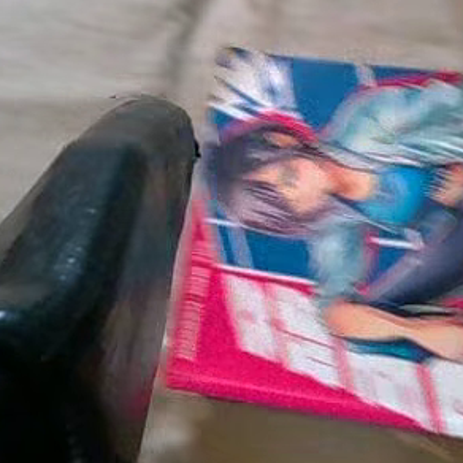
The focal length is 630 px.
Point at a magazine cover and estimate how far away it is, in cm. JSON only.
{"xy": [341, 284], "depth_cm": 25.1}
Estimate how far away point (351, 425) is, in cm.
25.7
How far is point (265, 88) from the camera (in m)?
0.27
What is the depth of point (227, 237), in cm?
25.8
